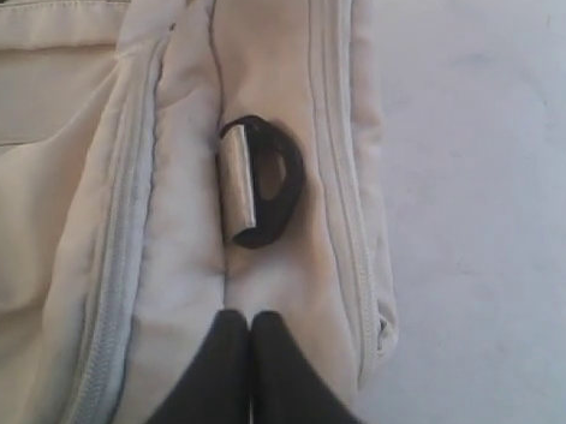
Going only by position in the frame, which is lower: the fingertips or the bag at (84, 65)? The fingertips.
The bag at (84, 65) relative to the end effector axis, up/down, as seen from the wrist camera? 2.7cm up.
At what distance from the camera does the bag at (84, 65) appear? 34.2cm.
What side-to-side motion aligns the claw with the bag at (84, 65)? 9.0cm left.
